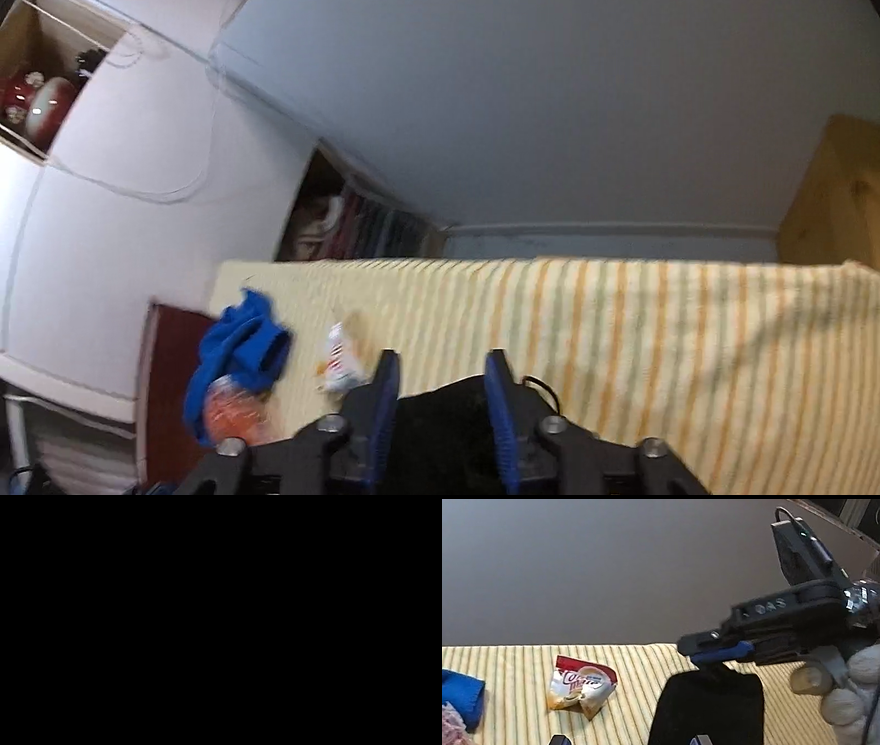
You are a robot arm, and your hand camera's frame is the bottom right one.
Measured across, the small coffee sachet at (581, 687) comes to 2.2 in.
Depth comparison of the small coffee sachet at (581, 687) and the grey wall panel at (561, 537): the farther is the grey wall panel.
